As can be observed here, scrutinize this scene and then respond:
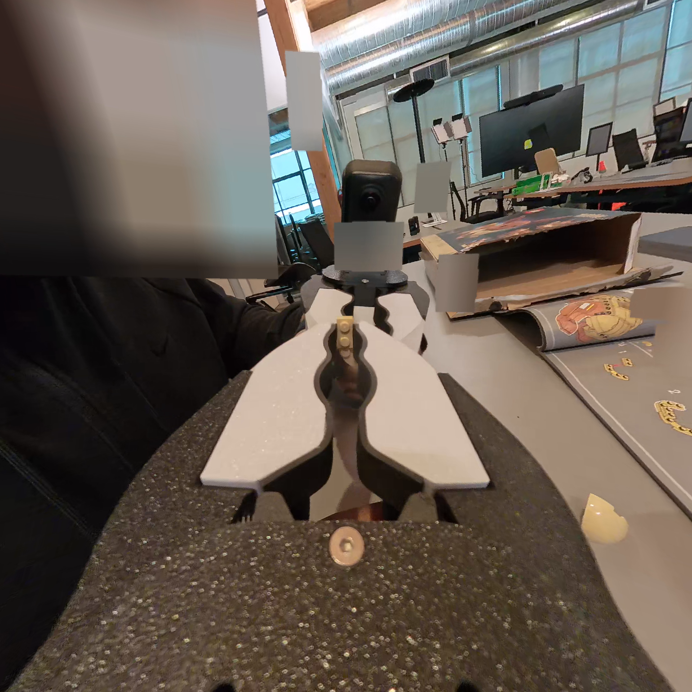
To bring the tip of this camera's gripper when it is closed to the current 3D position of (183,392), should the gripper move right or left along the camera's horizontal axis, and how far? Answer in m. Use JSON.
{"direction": "left", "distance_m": 0.143}

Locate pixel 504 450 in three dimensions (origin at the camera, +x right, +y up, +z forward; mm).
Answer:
(39, -26, 71)

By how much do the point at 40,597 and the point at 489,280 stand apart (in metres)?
0.602

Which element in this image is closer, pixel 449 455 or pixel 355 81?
pixel 449 455

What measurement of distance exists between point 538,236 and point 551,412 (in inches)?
21.33

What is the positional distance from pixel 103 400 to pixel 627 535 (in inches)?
12.14

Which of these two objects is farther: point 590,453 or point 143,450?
point 143,450

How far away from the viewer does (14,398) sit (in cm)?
15.4

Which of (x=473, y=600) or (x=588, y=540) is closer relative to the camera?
(x=473, y=600)

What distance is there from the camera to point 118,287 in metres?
0.237

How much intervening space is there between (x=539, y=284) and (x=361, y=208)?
0.357m

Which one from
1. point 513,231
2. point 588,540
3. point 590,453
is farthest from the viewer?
point 513,231

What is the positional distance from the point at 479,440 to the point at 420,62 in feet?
20.275

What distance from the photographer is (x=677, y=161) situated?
216.7cm

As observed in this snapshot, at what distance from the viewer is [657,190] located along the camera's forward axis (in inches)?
72.28

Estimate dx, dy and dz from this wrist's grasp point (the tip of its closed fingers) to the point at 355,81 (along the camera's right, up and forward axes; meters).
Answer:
(0.144, 3.966, 4.222)

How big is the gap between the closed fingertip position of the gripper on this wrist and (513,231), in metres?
0.452

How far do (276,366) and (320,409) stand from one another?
0.083 feet

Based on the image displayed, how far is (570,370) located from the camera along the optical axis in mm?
250

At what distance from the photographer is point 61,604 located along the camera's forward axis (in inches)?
5.83

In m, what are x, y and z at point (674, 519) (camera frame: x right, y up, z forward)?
(0.161, -0.085, 0.143)

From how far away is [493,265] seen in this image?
1.928 ft

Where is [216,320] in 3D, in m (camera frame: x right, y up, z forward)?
(-0.159, 0.031, 0.358)

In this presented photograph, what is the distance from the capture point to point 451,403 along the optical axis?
84mm

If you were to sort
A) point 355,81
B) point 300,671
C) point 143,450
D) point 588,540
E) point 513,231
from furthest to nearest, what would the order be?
point 355,81 > point 513,231 > point 143,450 > point 588,540 > point 300,671

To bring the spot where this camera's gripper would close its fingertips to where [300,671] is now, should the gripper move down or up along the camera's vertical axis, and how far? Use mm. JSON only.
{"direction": "down", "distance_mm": 52}

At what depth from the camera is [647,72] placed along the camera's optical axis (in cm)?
469.1
